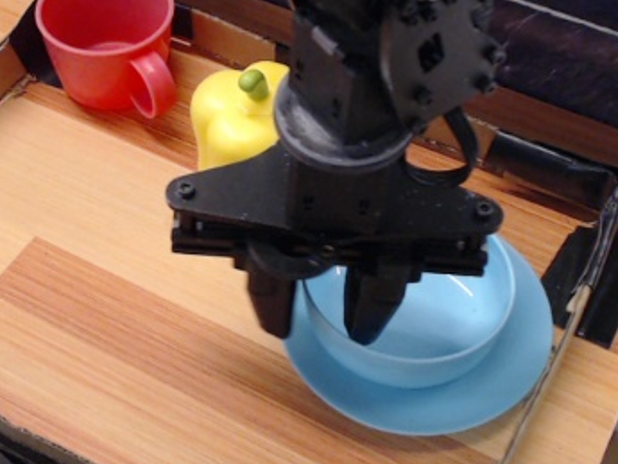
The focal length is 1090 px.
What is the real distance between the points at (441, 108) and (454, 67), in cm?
1.5
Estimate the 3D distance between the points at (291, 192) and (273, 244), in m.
0.03
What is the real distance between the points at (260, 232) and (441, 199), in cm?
5.7
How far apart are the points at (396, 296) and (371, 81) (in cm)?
10.5
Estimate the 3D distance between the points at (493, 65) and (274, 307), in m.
0.12
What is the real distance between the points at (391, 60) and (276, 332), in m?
0.15
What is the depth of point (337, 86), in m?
0.28
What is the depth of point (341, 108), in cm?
28.0
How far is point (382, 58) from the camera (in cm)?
26.6
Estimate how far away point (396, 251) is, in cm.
34.1
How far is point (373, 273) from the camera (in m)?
0.34
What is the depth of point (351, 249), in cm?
34.6
